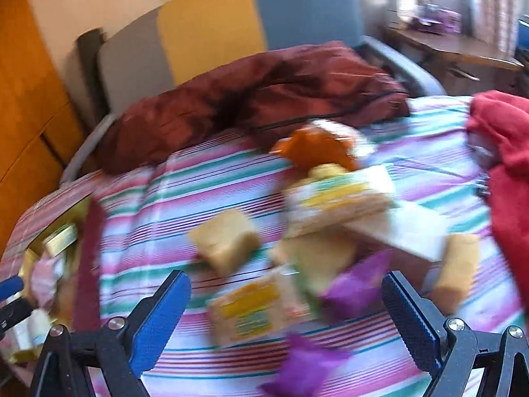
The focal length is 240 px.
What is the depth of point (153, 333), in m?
0.071
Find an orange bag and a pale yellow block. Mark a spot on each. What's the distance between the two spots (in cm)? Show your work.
Orange bag: pixel (314, 147), depth ≈ 28.5 cm
Pale yellow block: pixel (225, 240), depth ≈ 23.4 cm
Gap in the image plane ≈ 14.0 cm
Depth gap = 28.5 − 23.4 = 5.1 cm
Distance = √(gap in the image plane² + depth gap²) = √(14.0² + 5.1²) = 14.9 cm
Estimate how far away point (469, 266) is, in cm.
13.9
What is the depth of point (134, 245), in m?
0.291
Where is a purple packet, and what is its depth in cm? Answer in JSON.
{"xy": [305, 374], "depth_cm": 14.5}
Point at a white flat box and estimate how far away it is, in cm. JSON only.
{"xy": [405, 232], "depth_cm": 18.6}
